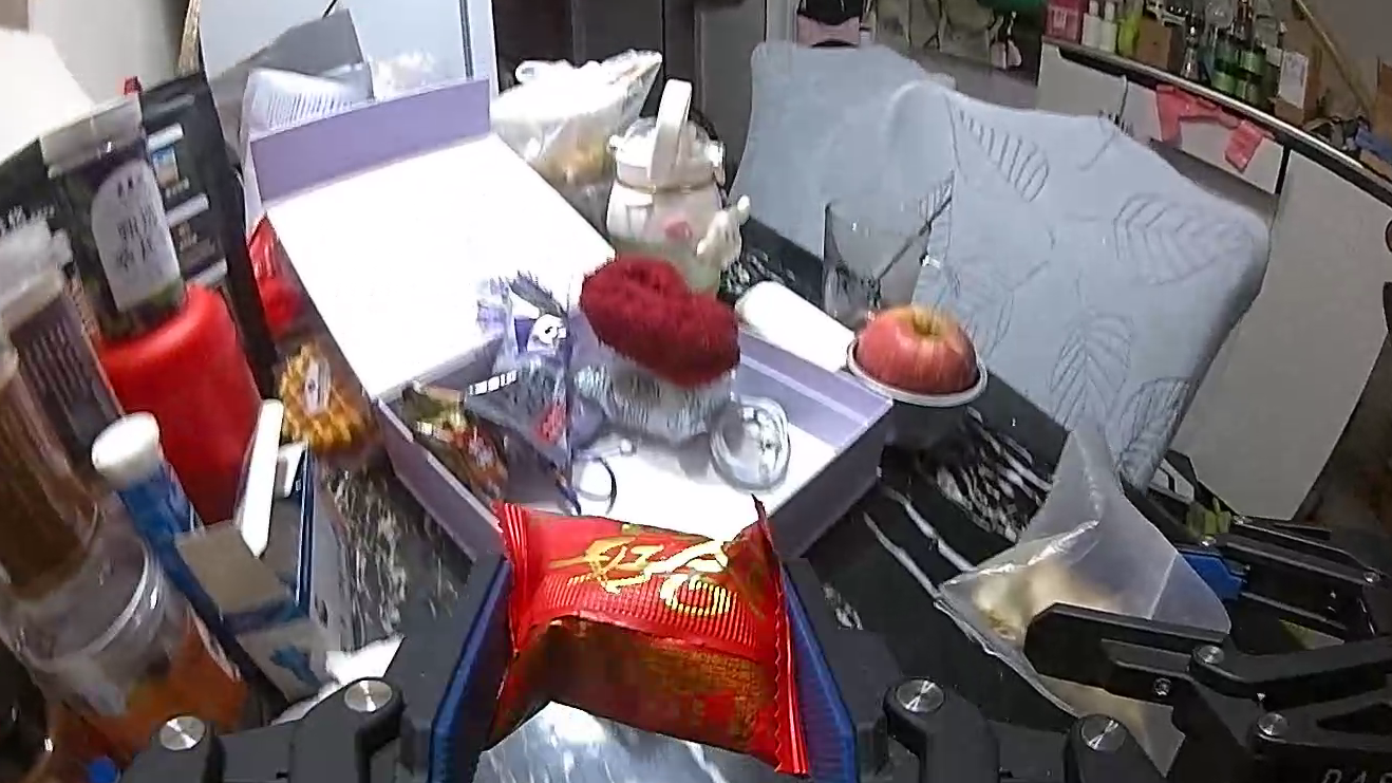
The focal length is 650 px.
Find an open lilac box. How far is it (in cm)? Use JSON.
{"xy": [833, 468], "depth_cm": 32.5}
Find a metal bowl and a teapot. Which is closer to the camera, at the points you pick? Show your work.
Metal bowl: at (924, 424), depth ≈ 37.6 cm
Teapot: at (672, 193), depth ≈ 48.4 cm
Depths: 37.6 < 48.4
Closer: metal bowl
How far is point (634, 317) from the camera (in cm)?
37.2
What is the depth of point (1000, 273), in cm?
55.9
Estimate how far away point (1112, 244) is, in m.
0.462
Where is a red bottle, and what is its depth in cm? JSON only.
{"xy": [173, 372], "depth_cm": 26.1}
